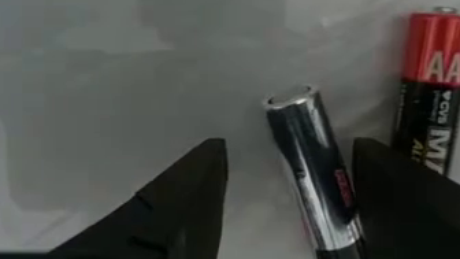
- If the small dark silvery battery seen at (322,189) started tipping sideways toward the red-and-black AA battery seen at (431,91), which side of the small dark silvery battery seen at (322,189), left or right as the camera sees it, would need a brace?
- right
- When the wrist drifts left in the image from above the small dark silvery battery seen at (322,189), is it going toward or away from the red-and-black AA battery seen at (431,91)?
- away from
